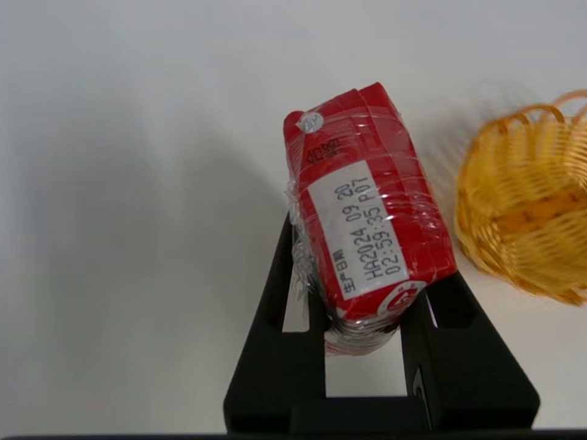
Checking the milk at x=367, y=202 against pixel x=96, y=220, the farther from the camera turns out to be pixel x=96, y=220.
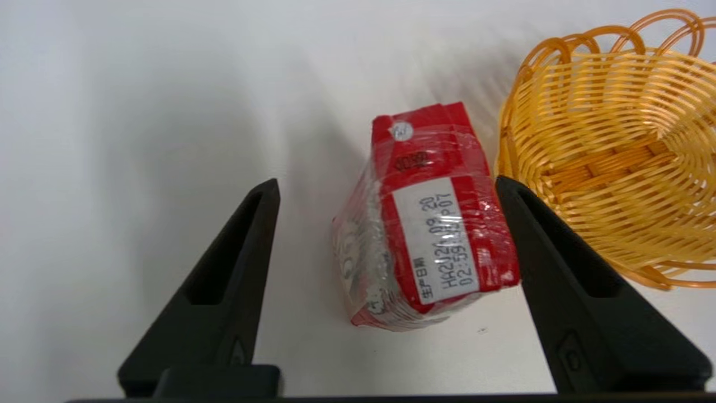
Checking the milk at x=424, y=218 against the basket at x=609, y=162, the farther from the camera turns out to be the basket.
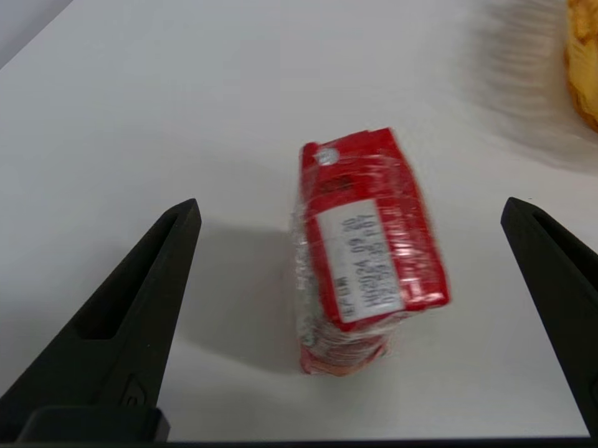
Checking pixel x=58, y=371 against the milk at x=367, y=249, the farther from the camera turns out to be the milk at x=367, y=249.
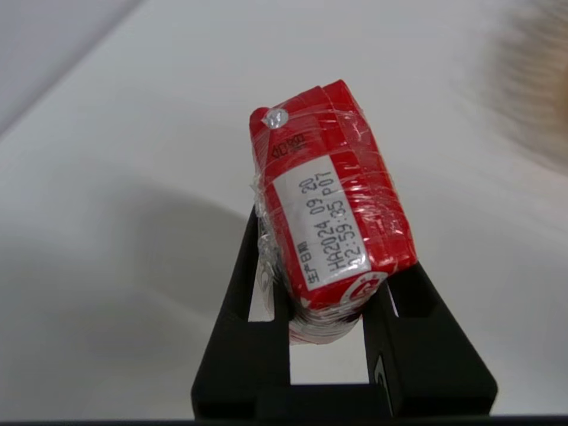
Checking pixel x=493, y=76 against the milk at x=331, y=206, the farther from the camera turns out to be pixel x=493, y=76.
